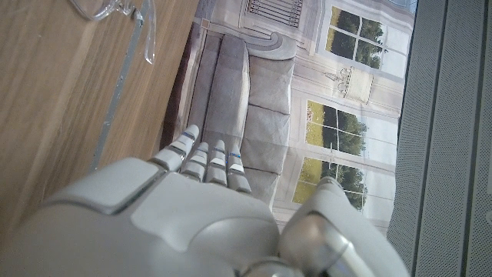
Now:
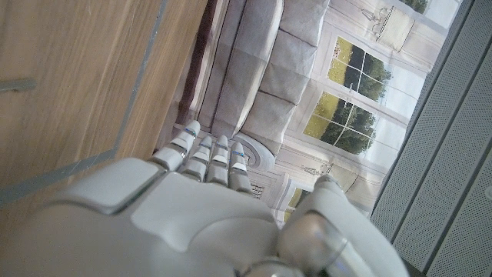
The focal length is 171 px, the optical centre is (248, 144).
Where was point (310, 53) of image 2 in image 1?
[283, 121]
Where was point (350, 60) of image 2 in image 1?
[324, 120]
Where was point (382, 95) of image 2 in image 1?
[363, 148]
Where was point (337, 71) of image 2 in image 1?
[314, 134]
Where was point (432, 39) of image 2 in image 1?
[393, 88]
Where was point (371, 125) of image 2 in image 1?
[360, 181]
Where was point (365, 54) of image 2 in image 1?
[337, 111]
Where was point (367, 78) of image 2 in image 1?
[344, 134]
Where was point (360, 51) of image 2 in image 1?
[332, 110]
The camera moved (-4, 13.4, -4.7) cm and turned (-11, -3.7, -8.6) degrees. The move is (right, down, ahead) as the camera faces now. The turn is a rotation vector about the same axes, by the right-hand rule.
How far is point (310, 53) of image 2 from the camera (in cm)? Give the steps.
In image 1: (283, 121)
Lens distortion: small, but non-square pixels can throw off triangulation
Depth by eye ≈ 59.0 cm
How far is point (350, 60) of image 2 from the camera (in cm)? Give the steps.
In image 1: (324, 120)
Lens distortion: small, but non-square pixels can throw off triangulation
Depth by eye ≈ 62.7 cm
